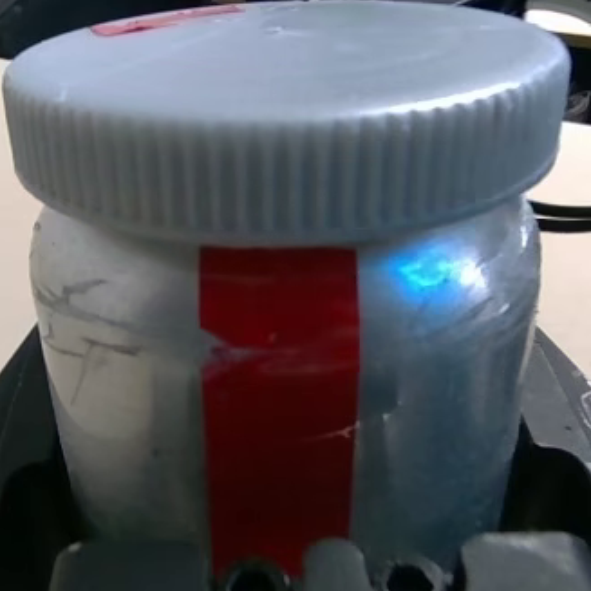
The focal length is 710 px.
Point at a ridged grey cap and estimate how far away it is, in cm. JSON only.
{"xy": [282, 111], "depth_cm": 5.7}
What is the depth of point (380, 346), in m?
0.06
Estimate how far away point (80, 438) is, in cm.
7.6
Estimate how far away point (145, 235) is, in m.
0.06
